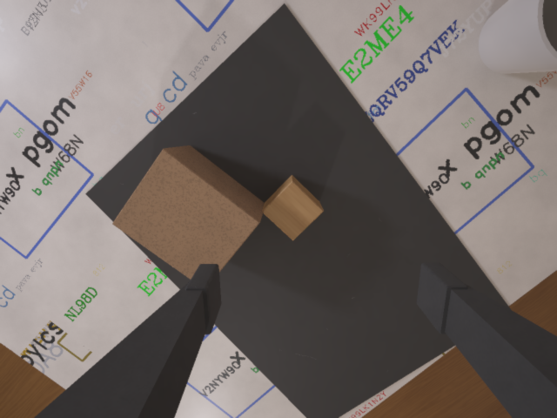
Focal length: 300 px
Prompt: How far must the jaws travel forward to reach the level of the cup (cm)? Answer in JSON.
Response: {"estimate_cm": 12.3}

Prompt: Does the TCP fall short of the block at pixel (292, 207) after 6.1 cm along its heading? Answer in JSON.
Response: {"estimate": true}

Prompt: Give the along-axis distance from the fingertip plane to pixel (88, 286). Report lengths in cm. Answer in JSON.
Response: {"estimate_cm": 18.9}

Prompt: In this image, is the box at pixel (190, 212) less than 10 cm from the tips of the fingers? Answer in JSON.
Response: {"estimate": false}

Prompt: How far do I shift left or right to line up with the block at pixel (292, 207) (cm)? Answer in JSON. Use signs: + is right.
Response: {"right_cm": -0.6}

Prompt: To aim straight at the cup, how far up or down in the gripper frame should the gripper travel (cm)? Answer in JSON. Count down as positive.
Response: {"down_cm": -12.8}

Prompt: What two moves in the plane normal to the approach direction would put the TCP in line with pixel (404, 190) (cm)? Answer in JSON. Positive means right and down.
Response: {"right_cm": 10.7, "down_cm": -0.5}

